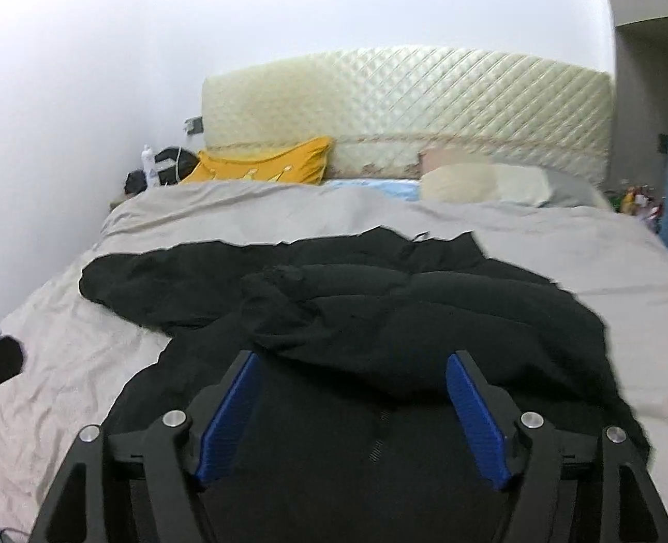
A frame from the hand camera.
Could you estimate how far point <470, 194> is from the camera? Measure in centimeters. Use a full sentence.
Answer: Seen from the camera, point <470, 194> lies at a depth of 81.9 cm.
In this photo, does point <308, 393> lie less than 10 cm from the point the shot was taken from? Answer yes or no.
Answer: no
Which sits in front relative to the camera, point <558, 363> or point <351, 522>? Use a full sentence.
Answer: When point <558, 363> and point <351, 522> are compared by distance to the camera, the closer is point <351, 522>.
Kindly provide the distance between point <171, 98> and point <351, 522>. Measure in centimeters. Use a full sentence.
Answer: In the real scene, point <171, 98> and point <351, 522> are separated by 188.3 cm, point to point.
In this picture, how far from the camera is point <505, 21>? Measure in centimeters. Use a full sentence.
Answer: Looking through the camera, point <505, 21> is about 80.0 cm away.
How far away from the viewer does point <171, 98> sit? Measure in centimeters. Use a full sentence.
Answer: The distance between the lens and point <171, 98> is 138.7 cm.
